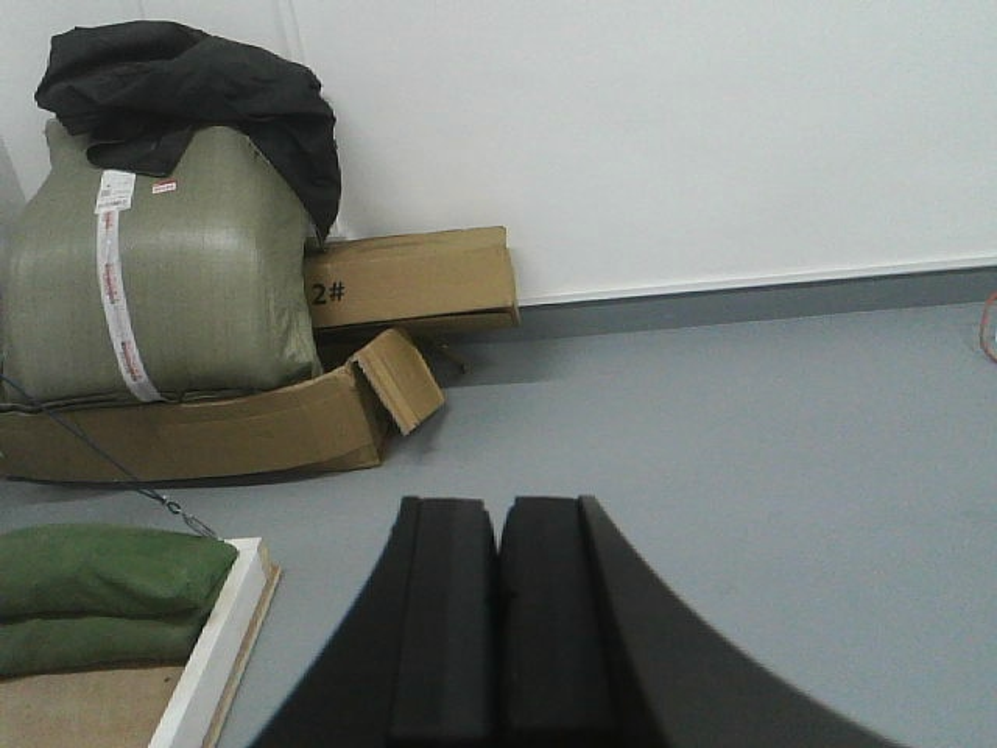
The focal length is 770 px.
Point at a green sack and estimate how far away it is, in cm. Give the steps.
Location: (59, 569)
Endpoints: (116, 526), (119, 614)
Apparent size = sqrt((119 - 116)^2 + (614 - 526)^2) = 88 px
True size: about 15.2 cm
Depth = focal length * true size / apparent size = 770 * 15.2 / 88 = 133.0 cm
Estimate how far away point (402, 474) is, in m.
1.680
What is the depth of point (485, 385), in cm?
197.2
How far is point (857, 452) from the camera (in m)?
1.565
